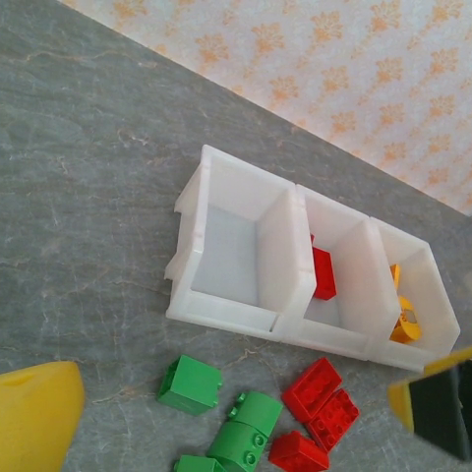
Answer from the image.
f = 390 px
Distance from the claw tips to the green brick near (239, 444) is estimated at 25.6 centimetres.
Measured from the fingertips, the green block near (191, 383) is 24.0 centimetres away.
